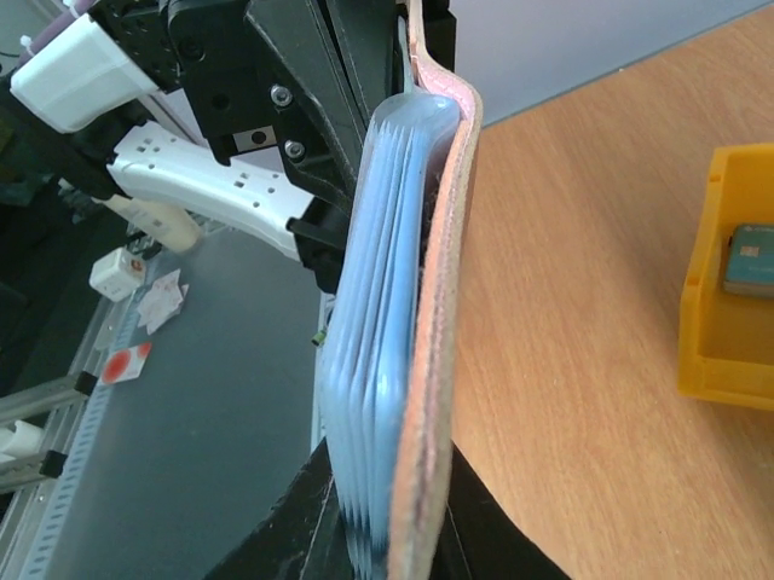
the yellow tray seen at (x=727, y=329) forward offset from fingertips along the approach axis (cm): 22.8
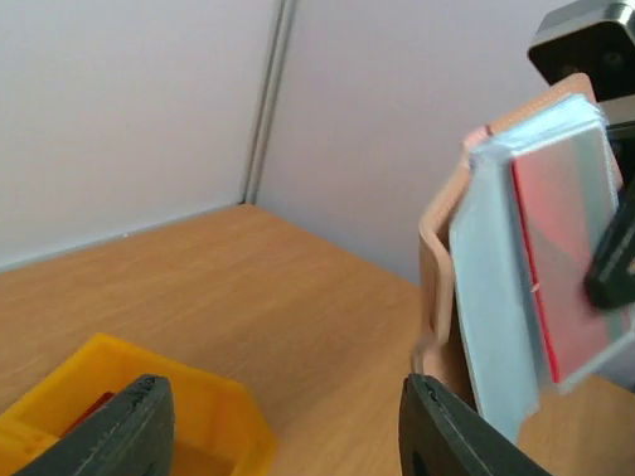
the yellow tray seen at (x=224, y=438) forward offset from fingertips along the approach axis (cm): 23.0
